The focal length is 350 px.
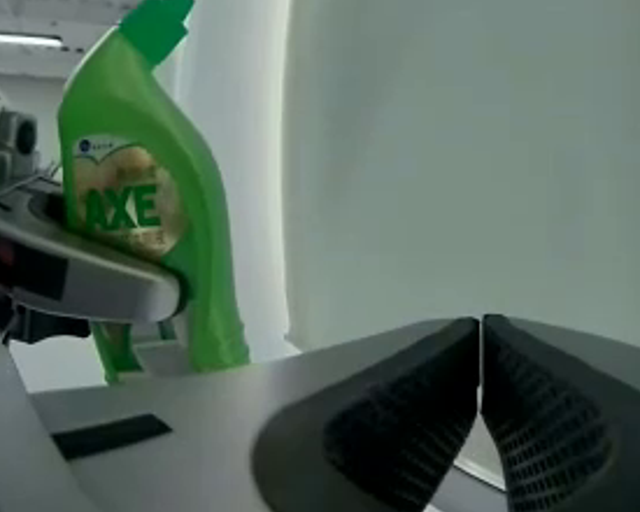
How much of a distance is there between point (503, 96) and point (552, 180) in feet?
0.30

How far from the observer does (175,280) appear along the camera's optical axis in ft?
0.60

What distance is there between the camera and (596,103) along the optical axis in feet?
0.60

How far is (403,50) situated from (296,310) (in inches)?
21.30

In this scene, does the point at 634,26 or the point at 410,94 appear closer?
the point at 634,26

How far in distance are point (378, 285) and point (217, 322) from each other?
1.027ft

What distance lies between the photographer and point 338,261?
22.41 inches

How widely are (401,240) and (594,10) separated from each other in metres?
0.33

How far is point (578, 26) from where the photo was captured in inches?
6.94

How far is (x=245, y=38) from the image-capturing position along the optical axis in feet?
2.17

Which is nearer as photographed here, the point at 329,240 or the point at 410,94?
the point at 410,94

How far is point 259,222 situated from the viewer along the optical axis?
0.75 meters

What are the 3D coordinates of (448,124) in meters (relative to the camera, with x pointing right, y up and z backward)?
(0.124, 0.130, -0.322)

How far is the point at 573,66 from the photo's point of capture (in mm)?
191

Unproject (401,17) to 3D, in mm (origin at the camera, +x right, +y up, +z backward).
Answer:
(79, 283, -355)

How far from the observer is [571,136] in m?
0.21

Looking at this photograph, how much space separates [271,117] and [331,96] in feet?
0.74

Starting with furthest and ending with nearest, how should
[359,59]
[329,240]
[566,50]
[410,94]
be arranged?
[329,240], [359,59], [410,94], [566,50]

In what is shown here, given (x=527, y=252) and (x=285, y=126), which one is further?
(x=285, y=126)

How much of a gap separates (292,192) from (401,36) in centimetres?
38.1

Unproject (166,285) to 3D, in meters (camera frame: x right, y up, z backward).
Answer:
(-0.071, -0.015, -0.178)

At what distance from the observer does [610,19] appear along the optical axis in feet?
0.50

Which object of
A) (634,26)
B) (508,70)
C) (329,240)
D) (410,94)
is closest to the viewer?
(634,26)
